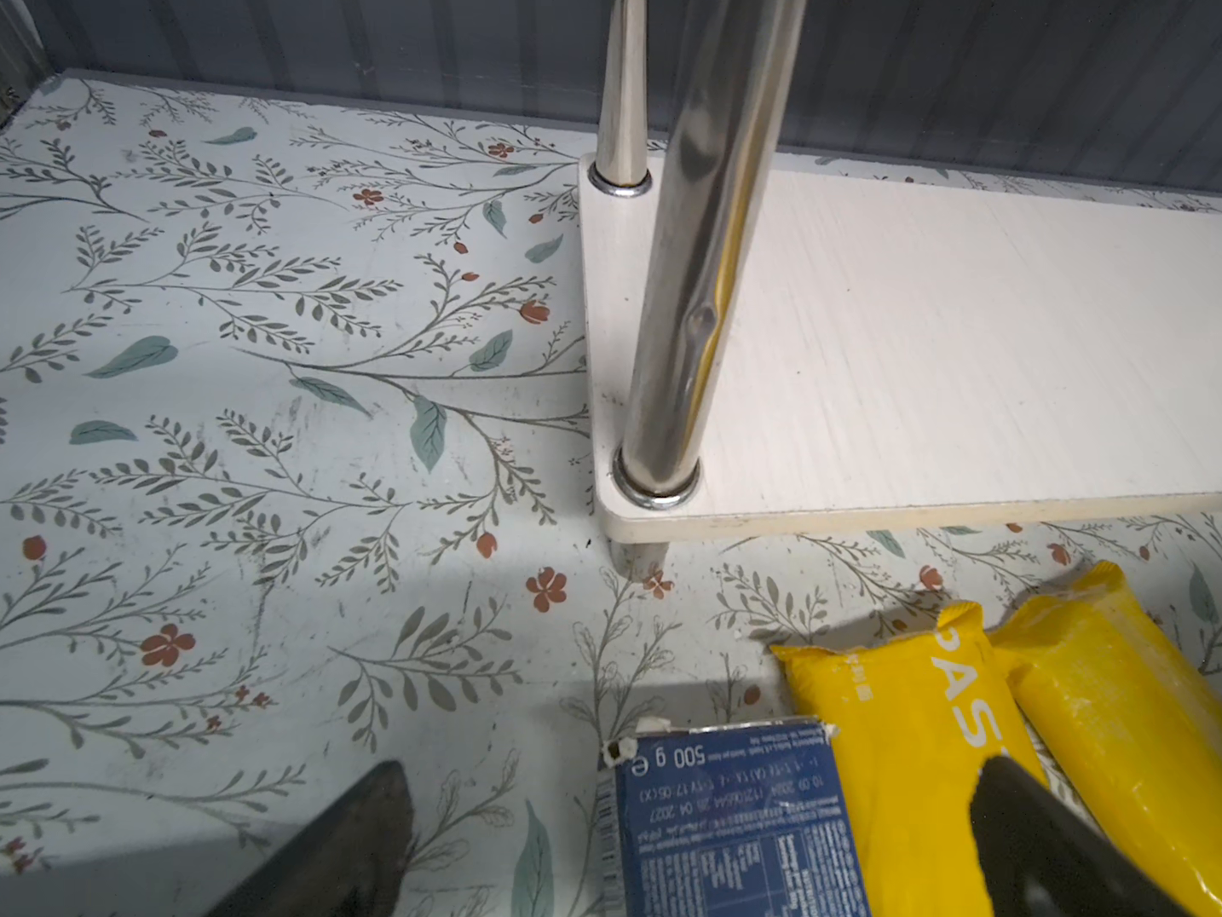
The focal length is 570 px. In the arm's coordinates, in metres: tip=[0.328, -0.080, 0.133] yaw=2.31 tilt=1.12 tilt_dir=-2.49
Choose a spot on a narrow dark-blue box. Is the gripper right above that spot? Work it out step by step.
Narrow dark-blue box: at (733, 891)
Spot straight below the gripper: (639, 843)
Gap right in the image ≈ 0.027 m
Gap up in the image ≈ -0.011 m
Image right, in the arm's axes = (cos(yaw), sin(yaw)) = (cos(2.31), sin(2.31)) = (-0.674, 0.739)
Image up, in the arm's axes = (-sin(yaw), cos(yaw)) = (-0.739, -0.674)
Move = gap right × image right + gap up × image up = 0.027 × (-0.674, 0.739) + (-0.011) × (-0.739, -0.674) = (-0.010, 0.027) m
Goal = tip + move = (0.328, -0.080) + (-0.010, 0.027) = (0.318, -0.053) m
Distance to move = √((-0.010)² + 0.027²) = 0.029 m
Lined up (within 0.02 m)? 0.029 ≥ 0.02, so no
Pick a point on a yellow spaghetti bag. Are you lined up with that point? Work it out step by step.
Yellow spaghetti bag: at (1205, 812)
Spot straight below the gripper: (639, 843)
Gap right in the image ≈ 0.198 m
Gap up in the image ≈ 0.011 m
Image right, in the arm's axes = (cos(yaw), sin(yaw)) = (cos(2.31), sin(2.31)) = (-0.674, 0.739)
Image up, in the arm's axes = (-sin(yaw), cos(yaw)) = (-0.739, -0.674)
Move = gap right × image right + gap up × image up = 0.198 × (-0.674, 0.739) + 0.011 × (-0.739, -0.674) = (-0.142, 0.139) m
Goal = tip + move = (0.328, -0.080) + (-0.142, 0.139) = (0.186, 0.059) m
Distance to move = √((-0.142)² + 0.139²) = 0.199 m
Lined up (within 0.02 m)? 0.199 ≥ 0.02, so no
